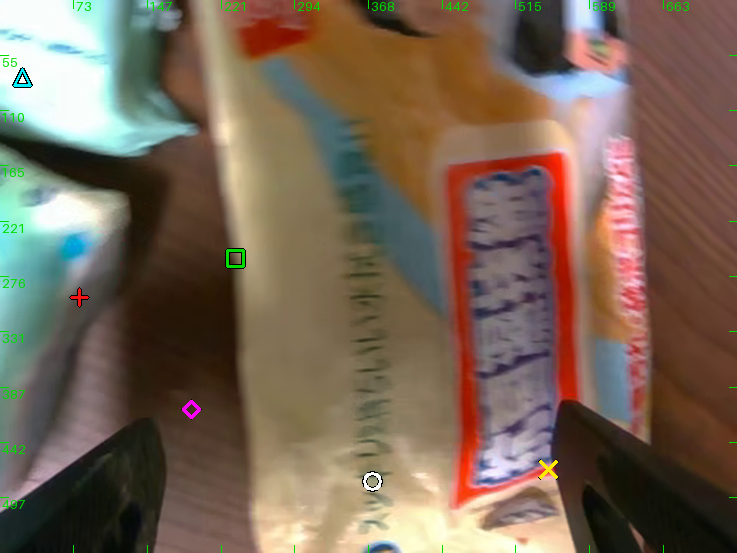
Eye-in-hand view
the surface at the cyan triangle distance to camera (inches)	3
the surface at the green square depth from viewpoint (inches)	5
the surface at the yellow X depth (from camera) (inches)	5
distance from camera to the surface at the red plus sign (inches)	4
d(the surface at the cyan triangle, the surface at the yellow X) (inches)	6
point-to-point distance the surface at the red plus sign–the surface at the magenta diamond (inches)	2
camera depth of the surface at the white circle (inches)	4
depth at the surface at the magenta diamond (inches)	5
